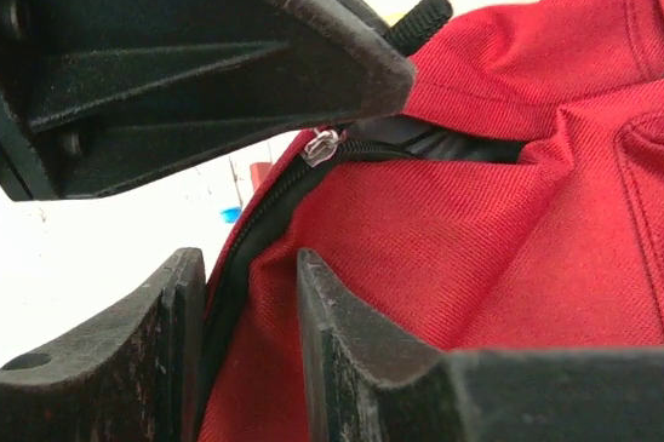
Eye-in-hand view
Is more or less of the red fabric at (594, 245) found on the photo's right half than on its left half? More.
I want a half-size crop that excludes the part of the red fabric at (594, 245). Which half do I discard, right or left? Right.
